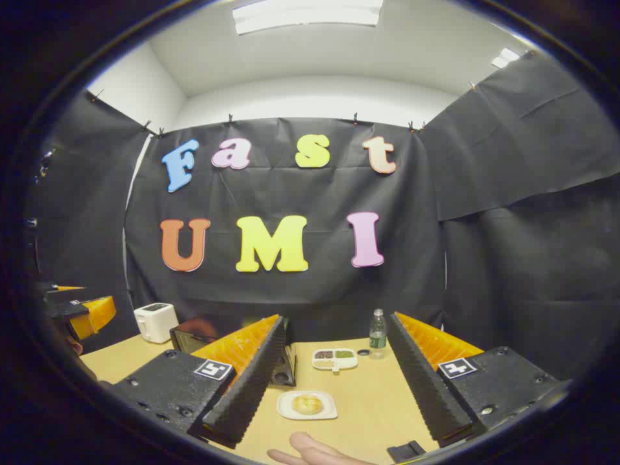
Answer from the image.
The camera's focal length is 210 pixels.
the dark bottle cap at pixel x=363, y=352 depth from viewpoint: 644 mm
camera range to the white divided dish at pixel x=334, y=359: 606 mm
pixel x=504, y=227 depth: 546 mm
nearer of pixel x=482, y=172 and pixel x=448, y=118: Pixel x=482, y=172
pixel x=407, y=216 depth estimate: 1050 mm
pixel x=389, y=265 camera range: 997 mm
